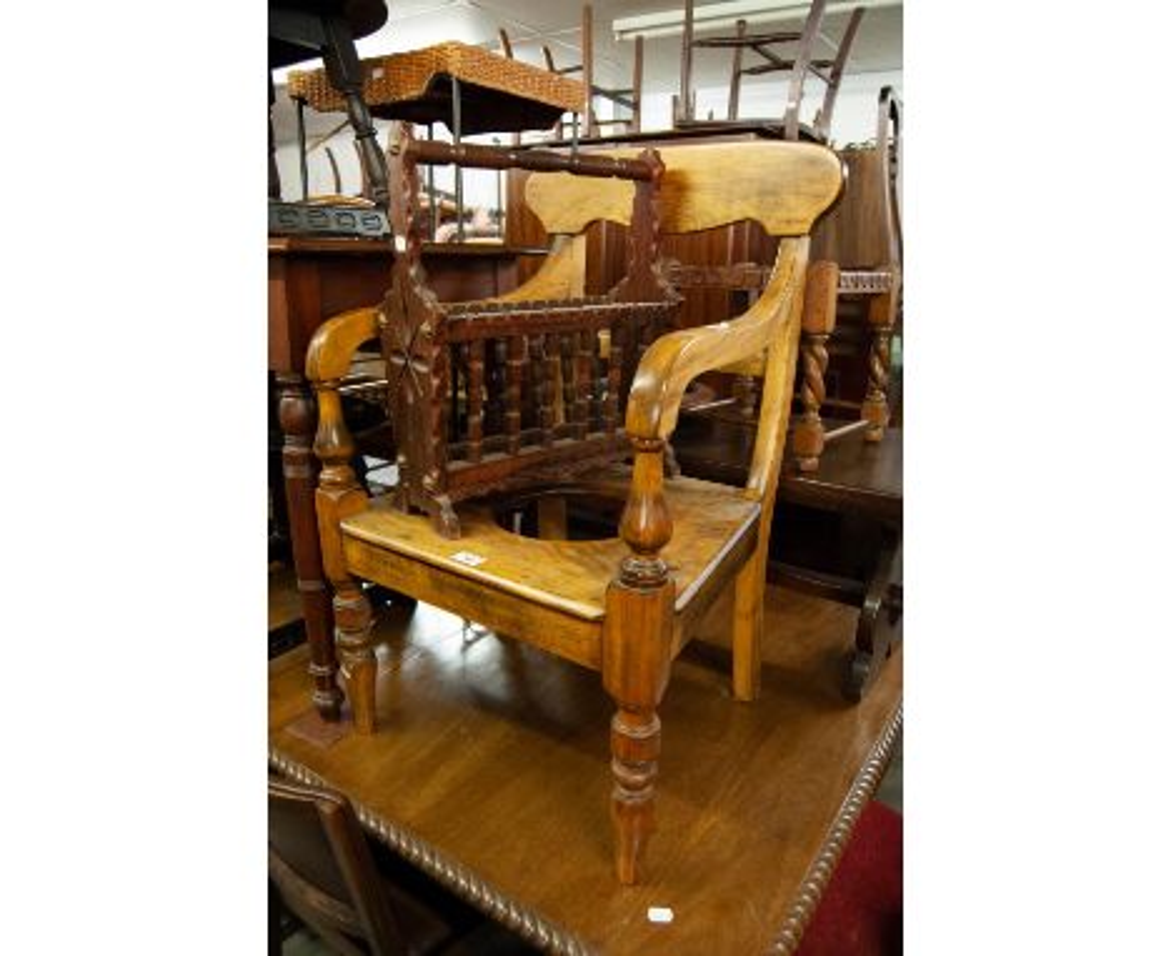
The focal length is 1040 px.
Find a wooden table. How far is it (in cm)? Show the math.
Pixel: (288, 336)
Edges: (319, 706), (374, 241)
Size in pixels = sqrt((374 - 319)^2 + (706 - 241)^2) = 468 px
Actual size: about 76.7 cm
Distance from the camera = focal length * actual size / size in pixels = 1040 * 76.7 / 468 = 170.4 cm
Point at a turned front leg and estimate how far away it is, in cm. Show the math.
Pixel: (639, 659)
Edges: (629, 879), (644, 439)
Size in pixels = sqrt((644 - 629)^2 + (879 - 439)^2) = 440 px
Actual size: about 54.2 cm
Distance from the camera = focal length * actual size / size in pixels = 1040 * 54.2 / 440 = 128.1 cm
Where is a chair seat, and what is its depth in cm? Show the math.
Pixel: (566, 561)
Edges: (346, 551), (751, 536)
Size in pixels = sqrt((751 - 346)^2 + (551 - 536)^2) = 405 px
Actual size: about 58.0 cm
Distance from the camera = focal length * actual size / size in pixels = 1040 * 58.0 / 405 = 148.9 cm
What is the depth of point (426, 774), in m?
1.640
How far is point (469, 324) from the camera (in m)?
1.453
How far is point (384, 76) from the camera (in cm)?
228.7
